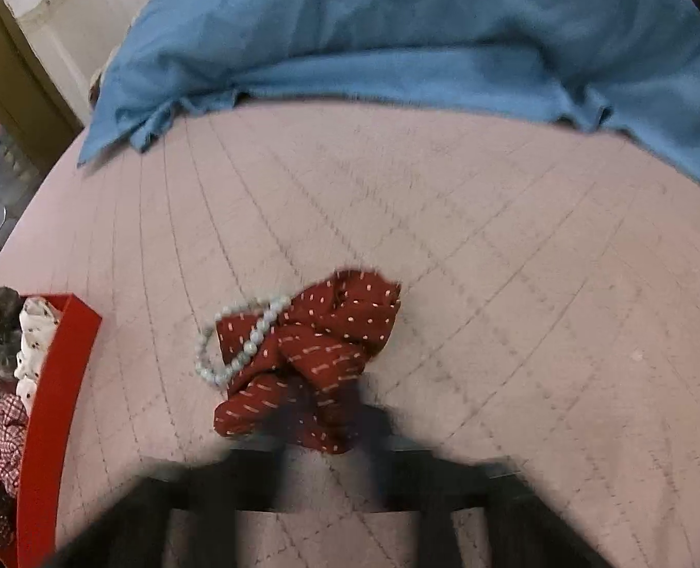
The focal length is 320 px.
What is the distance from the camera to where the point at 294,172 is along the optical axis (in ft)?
0.753

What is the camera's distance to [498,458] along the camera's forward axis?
0.110 m

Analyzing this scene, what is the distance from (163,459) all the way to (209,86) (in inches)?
17.41

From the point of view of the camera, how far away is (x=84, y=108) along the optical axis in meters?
0.704

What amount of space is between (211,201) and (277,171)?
58 millimetres

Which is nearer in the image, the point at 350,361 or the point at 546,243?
the point at 350,361

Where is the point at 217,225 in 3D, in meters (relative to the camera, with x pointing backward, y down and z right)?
(-0.212, -0.043, -0.095)

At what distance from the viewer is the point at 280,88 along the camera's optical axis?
316mm

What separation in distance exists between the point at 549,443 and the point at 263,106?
1.291ft

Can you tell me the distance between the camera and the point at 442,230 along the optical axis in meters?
0.178

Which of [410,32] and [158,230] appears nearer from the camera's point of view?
[158,230]

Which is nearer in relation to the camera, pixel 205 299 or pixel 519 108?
pixel 205 299

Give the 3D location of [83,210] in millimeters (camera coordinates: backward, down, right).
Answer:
(-287, -99, -334)

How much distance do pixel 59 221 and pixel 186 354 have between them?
1.213 ft

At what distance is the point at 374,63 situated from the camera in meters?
0.275

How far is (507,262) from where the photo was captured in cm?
16.0

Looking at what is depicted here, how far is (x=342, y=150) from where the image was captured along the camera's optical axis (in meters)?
0.235

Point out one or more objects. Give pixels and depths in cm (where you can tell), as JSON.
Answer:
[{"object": "dotted red fabric scrunchie", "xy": [314, 355], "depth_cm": 11.7}, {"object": "pale bead bracelet", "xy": [236, 340]}]
